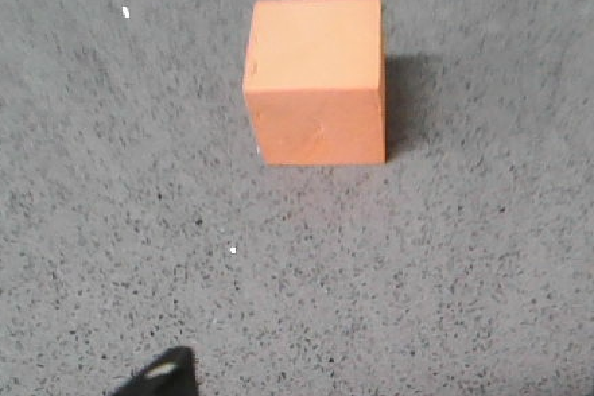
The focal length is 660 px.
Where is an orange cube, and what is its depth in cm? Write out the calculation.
Position in the image: (314, 63)
Opposite edges: (244, 79), (384, 79)
Size in the image = 384 - 244 = 140 px
True size ≈ 6.3 cm
Depth = focal length × true size / size in the image = 660 × 6.3 / 140 = 29.7 cm
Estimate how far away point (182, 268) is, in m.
0.31
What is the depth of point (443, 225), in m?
0.32
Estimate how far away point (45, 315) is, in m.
0.30
